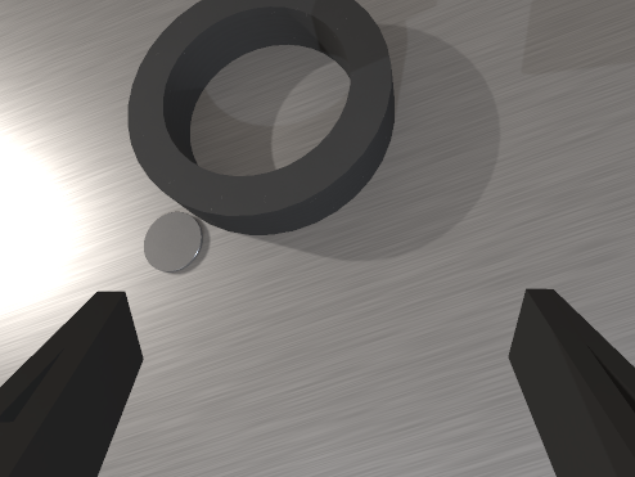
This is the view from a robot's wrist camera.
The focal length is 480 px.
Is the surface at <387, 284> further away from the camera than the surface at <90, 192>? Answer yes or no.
No.
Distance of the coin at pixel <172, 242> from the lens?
19.7 centimetres.
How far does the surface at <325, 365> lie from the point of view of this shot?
17.2 centimetres.
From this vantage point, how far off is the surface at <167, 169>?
18.1 centimetres.
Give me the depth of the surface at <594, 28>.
18.7 centimetres.
